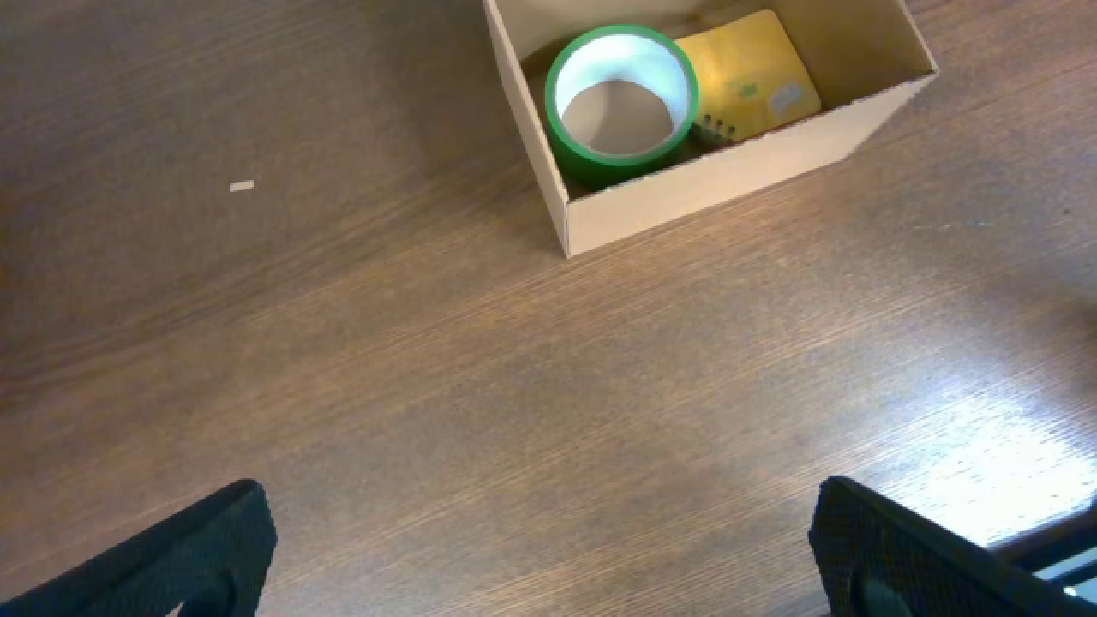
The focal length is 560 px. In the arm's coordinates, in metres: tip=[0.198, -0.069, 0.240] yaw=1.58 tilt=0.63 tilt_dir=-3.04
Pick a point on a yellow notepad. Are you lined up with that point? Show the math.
Yellow notepad: at (760, 95)
Where the gripper would land if lowered vertically: (574, 435)
Offset right in the image ≈ 0.121 m
Offset up in the image ≈ 0.216 m
Image right, in the arm's axes = (cos(yaw), sin(yaw)) = (cos(1.58), sin(1.58)) = (-0.009, 1.000)
Image up, in the arm's axes = (-sin(yaw), cos(yaw)) = (-1.000, -0.009)
Move = offset right × image right + offset up × image up = 0.121 × (-0.009, 1.000) + 0.216 × (-1.000, -0.009) = (-0.217, 0.119) m
New position = tip + move = (0.198, -0.069) + (-0.217, 0.119) = (-0.019, 0.050) m
Length of the move = √((-0.217)² + 0.119²) = 0.247 m
Lined up (within 0.02 m)? 0.247 ≥ 0.02, so no
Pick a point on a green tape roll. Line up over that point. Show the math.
Green tape roll: at (623, 52)
Where the gripper would land if lowered vertically: (574, 435)
Offset right in the image ≈ 0.031 m
Offset up in the image ≈ 0.237 m
Image right, in the arm's axes = (cos(yaw), sin(yaw)) = (cos(1.58), sin(1.58)) = (-0.009, 1.000)
Image up, in the arm's axes = (-sin(yaw), cos(yaw)) = (-1.000, -0.009)
Move = offset right × image right + offset up × image up = 0.031 × (-0.009, 1.000) + 0.237 × (-1.000, -0.009) = (-0.237, 0.029) m
New position = tip + move = (0.198, -0.069) + (-0.237, 0.029) = (-0.039, -0.040) m
Length of the move = √((-0.237)² + 0.029²) = 0.239 m
Already lined up (within 0.02 m)? 0.239 ≥ 0.02, so no
